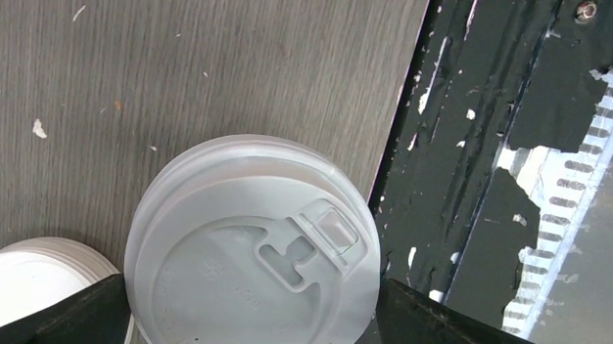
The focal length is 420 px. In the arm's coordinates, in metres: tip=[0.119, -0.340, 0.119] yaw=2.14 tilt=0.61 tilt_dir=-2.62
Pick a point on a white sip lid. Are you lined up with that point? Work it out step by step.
White sip lid: at (252, 258)
Where the gripper would land, going straight down: (252, 282)
Gap right in the picture ≈ 0.000 m
Gap up in the picture ≈ 0.017 m
Picture right, in the arm's axes = (cos(yaw), sin(yaw)) = (cos(2.14), sin(2.14)) = (-0.539, 0.842)
Picture up, in the arm's axes = (-sin(yaw), cos(yaw)) = (-0.842, -0.539)
Move = gap right × picture right + gap up × picture up = 0.000 × (-0.539, 0.842) + 0.017 × (-0.842, -0.539) = (-0.014, -0.009) m
Goal = tip + move = (0.119, -0.340) + (-0.014, -0.009) = (0.105, -0.349) m
Length of the move = √((-0.014)² + (-0.009)²) = 0.017 m
Lined up (within 0.02 m)? 0.017 < 0.02, so yes
